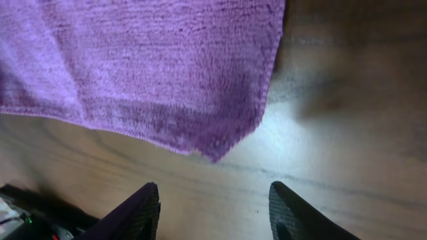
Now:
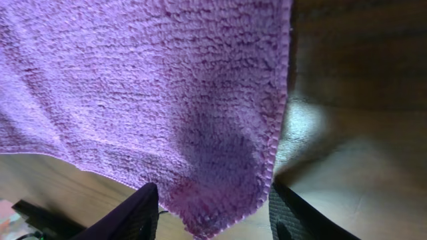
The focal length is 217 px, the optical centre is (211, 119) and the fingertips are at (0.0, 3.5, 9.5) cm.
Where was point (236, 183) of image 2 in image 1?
[235, 116]
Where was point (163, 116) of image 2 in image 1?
[181, 63]
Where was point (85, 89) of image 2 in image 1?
[112, 43]
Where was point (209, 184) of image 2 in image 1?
[210, 123]
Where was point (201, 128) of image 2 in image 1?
[212, 71]
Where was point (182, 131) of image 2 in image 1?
[195, 76]
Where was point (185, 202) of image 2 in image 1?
[195, 137]
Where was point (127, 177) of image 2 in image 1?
[134, 127]
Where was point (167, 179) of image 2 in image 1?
[171, 123]
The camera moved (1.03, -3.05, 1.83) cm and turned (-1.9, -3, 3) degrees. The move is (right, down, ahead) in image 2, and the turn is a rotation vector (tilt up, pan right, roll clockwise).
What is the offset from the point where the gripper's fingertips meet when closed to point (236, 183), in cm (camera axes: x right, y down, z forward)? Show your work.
Match in image 1: (235, 116)
Lens distortion: small
Corrected for the turn = (235, 116) rotated by (1.9, 3, -3) degrees = (246, 107)
Disparity in y = 107 - 183 = -76 px
Pixels from centre = 107 - 119 = -12 px
Depth = (focal length * move down - pixels from centre * move ahead) / disparity = (217 * (-3.05) - (-12) * 1.83) / (-76) = (-661.85 - (-21.96)) / (-76) = -639.89 / (-76) = 8.4 cm
Right of the camera = (x - centre x) * depth / focal length = (236 - 211) * 8.4 / 217 = 1.0 cm
Down from the camera = (y - centre y) * depth / focal length = (183 - 119) * 8.4 / 217 = 2.5 cm
From the fingertips = (right, down, depth) - fingertips = (1.0, 2.5, 8.4) - (0.0, 3.5, 9.5) = (1.0, -1.0, -1.1) cm
Would the fingertips close on that exact spot? maybe
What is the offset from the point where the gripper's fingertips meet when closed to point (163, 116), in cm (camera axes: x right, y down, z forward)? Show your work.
Match in image 1: (181, 63)
Lens distortion: small
Corrected for the turn = (181, 63) rotated by (1.9, 3, -3) degrees = (189, 57)
Disparity in y = 57 - 116 = -59 px
Pixels from centre = 57 - 119 = -62 px
Depth = (focal length * move down - pixels from centre * move ahead) / disparity = (217 * (-3.05) - (-62) * 1.83) / (-59) = (-661.85 - (-113.46)) / (-59) = -548.39 / (-59) = 9.3 cm
Right of the camera = (x - centre x) * depth / focal length = (163 - 211) * 9.3 / 217 = -2.1 cm
Down from the camera = (y - centre y) * depth / focal length = (116 - 119) * 9.3 / 217 = -0.1 cm
From the fingertips = (right, down, depth) - fingertips = (-2.1, -0.1, 9.3) - (0.0, 3.5, 9.5) = (-2.1, -3.6, -0.2) cm
Would the fingertips close on that exact spot? no
